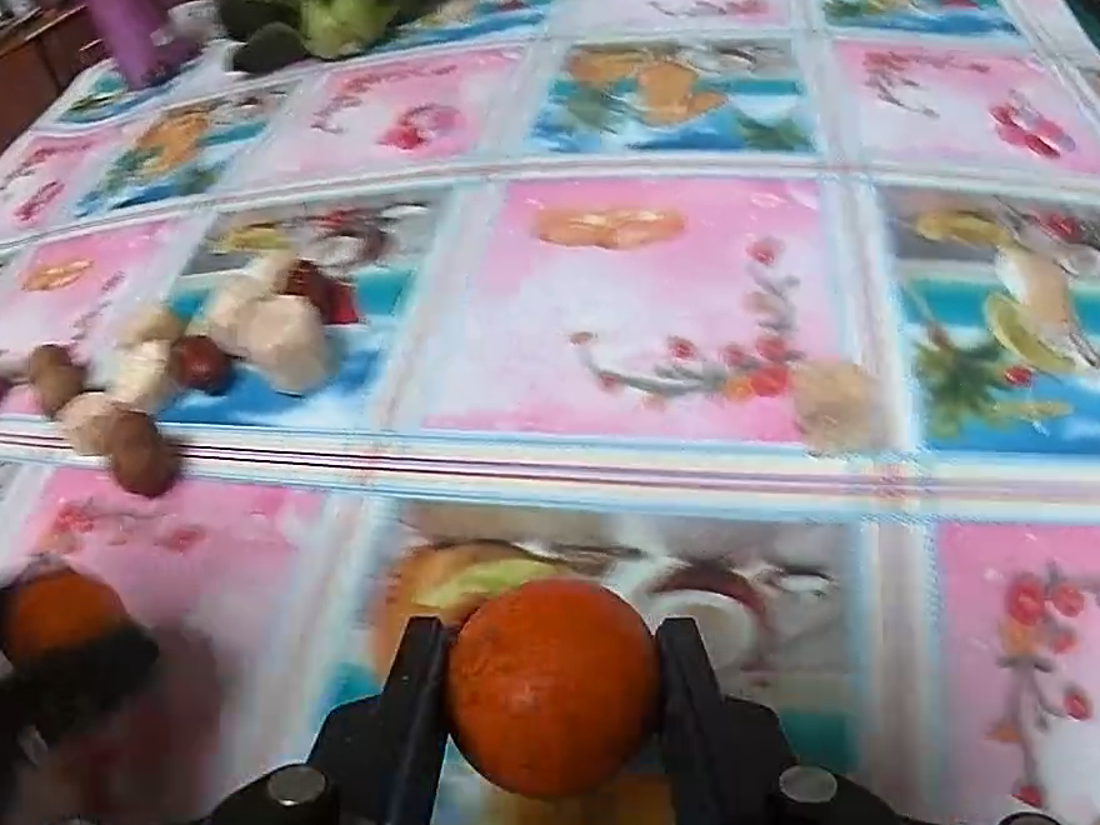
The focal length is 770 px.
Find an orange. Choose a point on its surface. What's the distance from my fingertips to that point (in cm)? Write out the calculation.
Where the fingertips would meet: at (557, 650), depth ≈ 12.9 cm
Orange: at (556, 663), depth ≈ 10.1 cm
Forward = object depth - fingertip depth = 10.1 - 12.9 = -2.8 cm
Right of the fingertips ≈ 0.0 cm
Down from the fingertips ≈ -0.6 cm
Distance = √(forward² + right² + down²) = √((-2.8)² + 0.0² + (-0.6)²) = 2.9 cm
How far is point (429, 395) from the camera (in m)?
0.233
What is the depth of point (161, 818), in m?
0.156
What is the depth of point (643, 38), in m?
0.378
